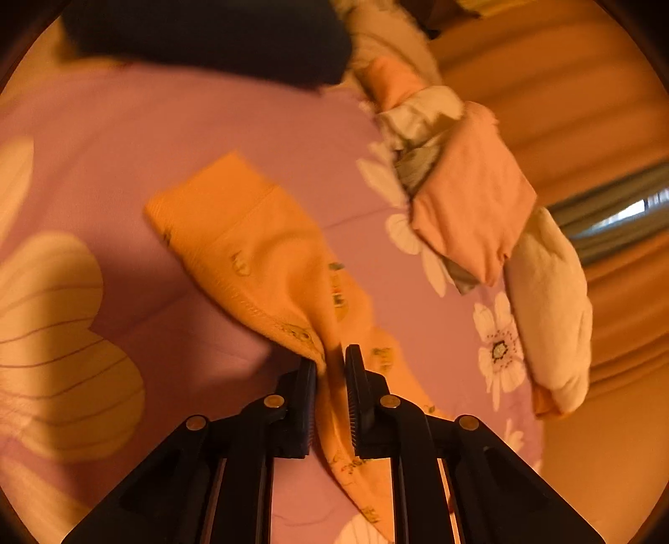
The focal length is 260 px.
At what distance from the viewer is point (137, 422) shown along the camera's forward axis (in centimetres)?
7.2

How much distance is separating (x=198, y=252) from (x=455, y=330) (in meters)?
0.34

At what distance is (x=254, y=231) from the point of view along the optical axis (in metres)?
0.13

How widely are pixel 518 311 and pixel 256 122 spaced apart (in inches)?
22.54

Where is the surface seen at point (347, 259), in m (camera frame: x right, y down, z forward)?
(0.011, -0.022, 0.203)

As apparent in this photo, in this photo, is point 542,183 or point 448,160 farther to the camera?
point 542,183

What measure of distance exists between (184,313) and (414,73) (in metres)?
0.59

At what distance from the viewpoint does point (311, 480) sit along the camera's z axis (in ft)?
0.38

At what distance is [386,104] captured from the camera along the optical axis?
1.192 ft

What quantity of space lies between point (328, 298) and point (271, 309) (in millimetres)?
30

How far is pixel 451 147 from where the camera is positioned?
0.30 meters

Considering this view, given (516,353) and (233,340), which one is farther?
(516,353)

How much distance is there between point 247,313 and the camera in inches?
4.42

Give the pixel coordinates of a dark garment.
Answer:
(208, 37)

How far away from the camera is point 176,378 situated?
0.305 feet

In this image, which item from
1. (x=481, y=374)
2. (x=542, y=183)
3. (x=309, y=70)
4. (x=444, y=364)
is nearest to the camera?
(x=309, y=70)

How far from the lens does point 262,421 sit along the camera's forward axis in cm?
6.5

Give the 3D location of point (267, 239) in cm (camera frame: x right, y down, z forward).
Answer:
(-3.4, -2.4, 13.0)
